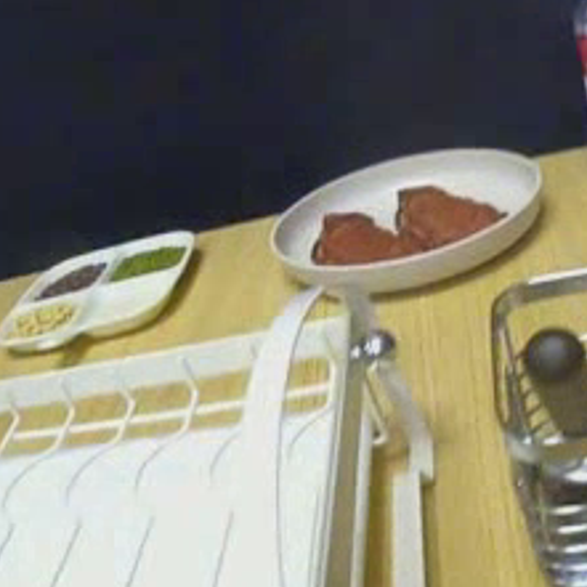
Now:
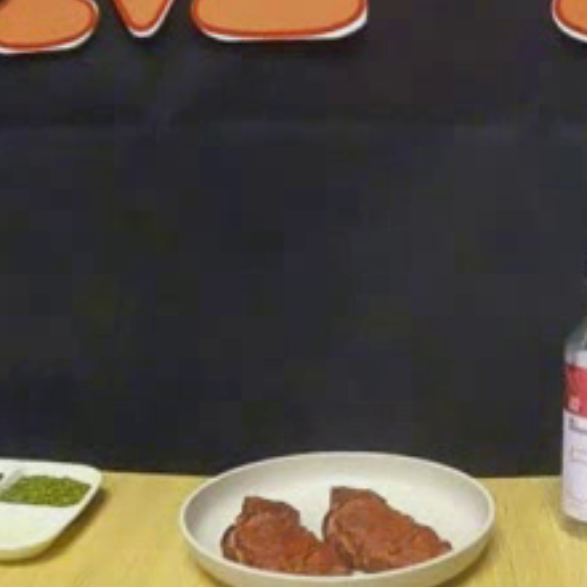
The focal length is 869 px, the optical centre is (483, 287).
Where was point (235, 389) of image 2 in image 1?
[288, 131]
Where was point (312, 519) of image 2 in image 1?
[385, 219]
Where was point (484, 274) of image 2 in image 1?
out of view
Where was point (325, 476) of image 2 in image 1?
[388, 183]
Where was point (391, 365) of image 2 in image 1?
[430, 85]
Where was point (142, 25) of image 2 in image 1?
out of view
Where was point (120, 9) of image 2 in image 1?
out of view
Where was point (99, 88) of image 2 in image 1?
out of view
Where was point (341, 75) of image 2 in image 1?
out of view
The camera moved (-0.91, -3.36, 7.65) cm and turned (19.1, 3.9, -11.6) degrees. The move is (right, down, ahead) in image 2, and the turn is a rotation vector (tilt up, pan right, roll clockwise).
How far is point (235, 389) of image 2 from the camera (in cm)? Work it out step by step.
Match in image 1: (288, 131)
Lens distortion: too large to triangulate
Depth ≈ 70.4 cm
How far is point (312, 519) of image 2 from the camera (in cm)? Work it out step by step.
Match in image 1: (385, 219)
Lens distortion: too large to triangulate
Depth ≈ 54.2 cm
